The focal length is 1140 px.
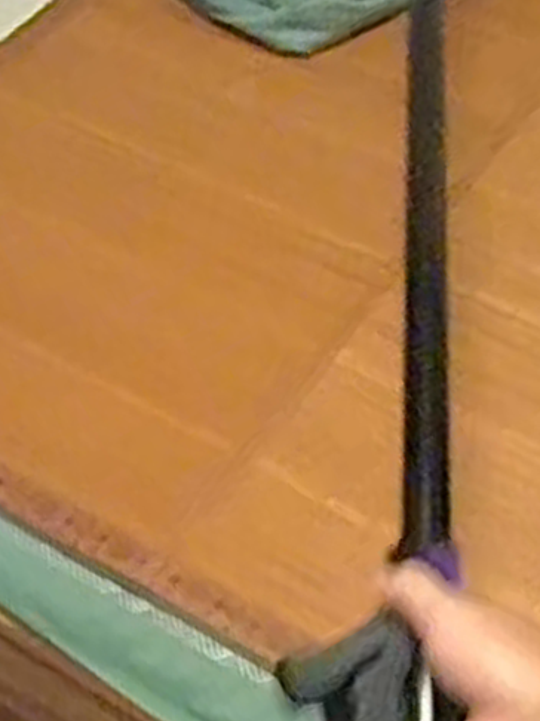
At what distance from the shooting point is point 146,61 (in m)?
1.715

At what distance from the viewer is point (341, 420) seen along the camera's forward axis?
127.0cm

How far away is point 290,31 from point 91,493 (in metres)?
0.771

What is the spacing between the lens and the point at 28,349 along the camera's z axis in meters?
1.385

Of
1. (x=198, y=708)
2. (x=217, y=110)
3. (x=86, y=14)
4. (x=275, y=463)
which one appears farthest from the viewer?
(x=86, y=14)

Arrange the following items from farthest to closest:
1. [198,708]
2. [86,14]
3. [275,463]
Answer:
[86,14] > [275,463] > [198,708]

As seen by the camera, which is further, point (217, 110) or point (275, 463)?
point (217, 110)

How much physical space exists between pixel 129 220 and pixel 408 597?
3.456ft

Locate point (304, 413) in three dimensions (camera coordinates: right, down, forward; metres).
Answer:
(0.040, 0.060, 1.290)

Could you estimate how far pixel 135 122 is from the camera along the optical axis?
1.644 meters

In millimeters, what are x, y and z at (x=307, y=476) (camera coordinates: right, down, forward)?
(41, 127, 1232)

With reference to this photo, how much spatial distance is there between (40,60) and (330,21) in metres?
0.455

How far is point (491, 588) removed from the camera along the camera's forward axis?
45.39 inches

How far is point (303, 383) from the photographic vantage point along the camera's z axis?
1.315 metres

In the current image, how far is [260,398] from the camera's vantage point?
1.315 meters

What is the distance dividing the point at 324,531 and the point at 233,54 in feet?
2.614

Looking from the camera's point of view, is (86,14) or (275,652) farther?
(86,14)

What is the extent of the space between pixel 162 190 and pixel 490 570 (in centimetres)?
69.7

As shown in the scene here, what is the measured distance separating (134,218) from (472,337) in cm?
48.0

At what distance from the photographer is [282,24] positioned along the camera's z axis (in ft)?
5.501

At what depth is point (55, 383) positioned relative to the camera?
4.431 ft

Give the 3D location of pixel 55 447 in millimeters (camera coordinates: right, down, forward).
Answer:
(-240, 99, 1286)
